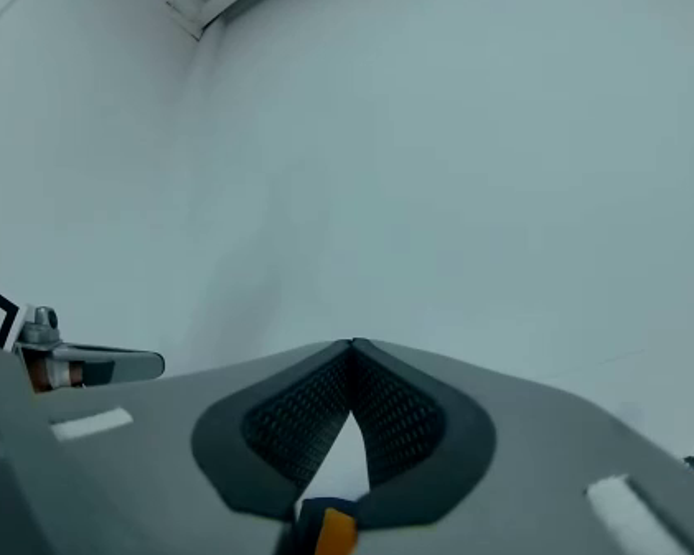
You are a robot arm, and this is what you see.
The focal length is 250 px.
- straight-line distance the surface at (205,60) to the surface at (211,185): 78.0 centimeters
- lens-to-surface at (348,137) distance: 53.0 centimeters
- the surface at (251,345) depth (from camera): 64.0 centimeters
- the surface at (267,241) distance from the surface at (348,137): 33.2 centimeters
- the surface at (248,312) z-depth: 64.7 centimeters
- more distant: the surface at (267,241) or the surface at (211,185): the surface at (211,185)
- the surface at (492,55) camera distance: 37.1 centimeters
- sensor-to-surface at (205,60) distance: 83.9 centimeters
